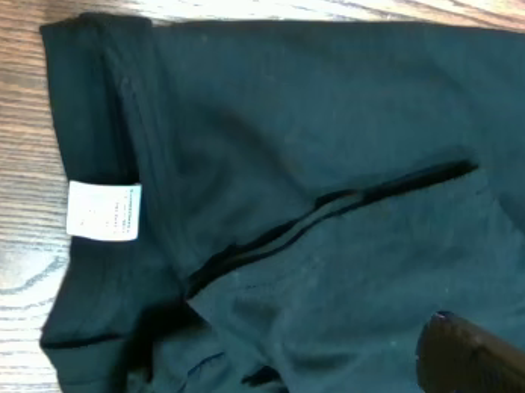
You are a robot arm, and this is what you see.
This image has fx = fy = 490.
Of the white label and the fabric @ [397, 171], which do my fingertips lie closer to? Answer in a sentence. It would be the white label.
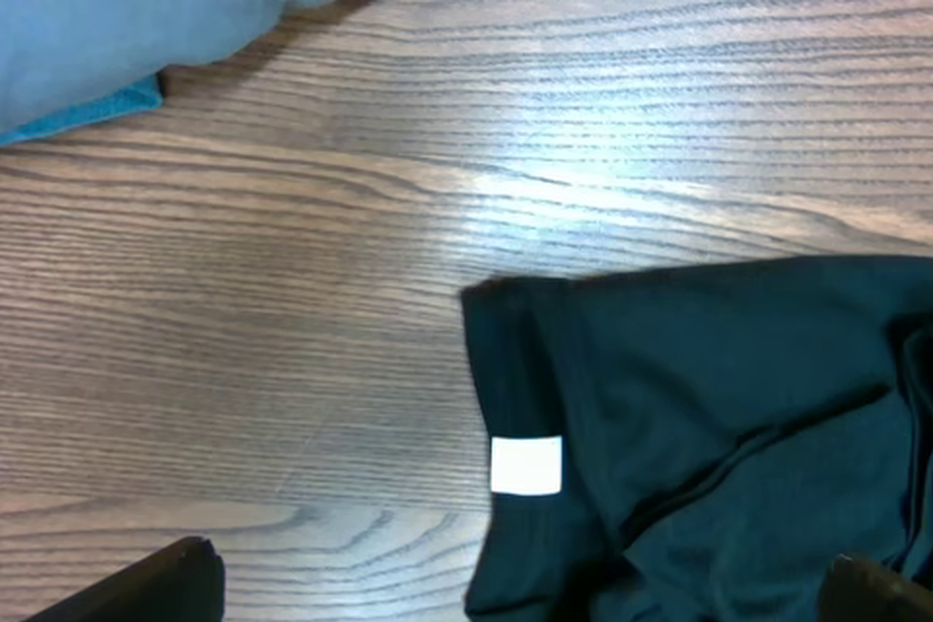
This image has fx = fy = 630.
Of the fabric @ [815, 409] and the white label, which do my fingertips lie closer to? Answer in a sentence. It would be the white label.
